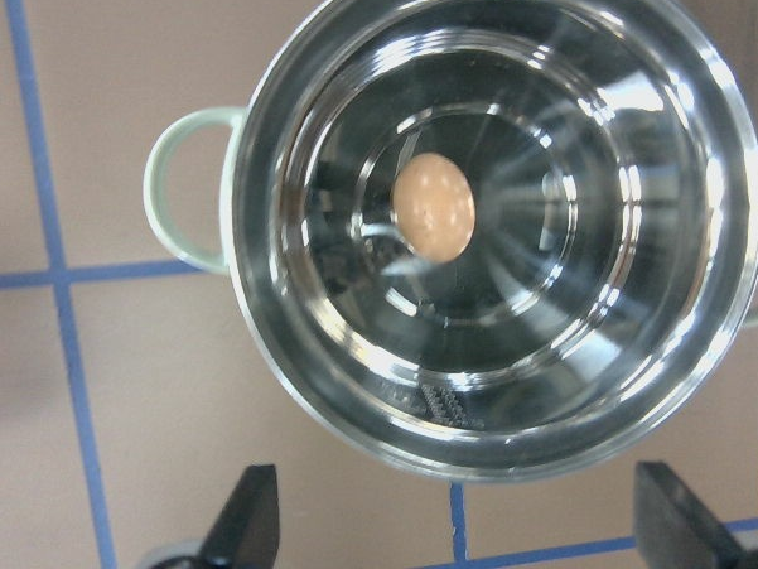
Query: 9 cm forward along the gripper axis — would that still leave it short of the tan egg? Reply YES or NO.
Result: YES
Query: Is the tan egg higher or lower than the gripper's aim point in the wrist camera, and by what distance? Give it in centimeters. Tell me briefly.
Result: Shift 7.9 cm up to line up.
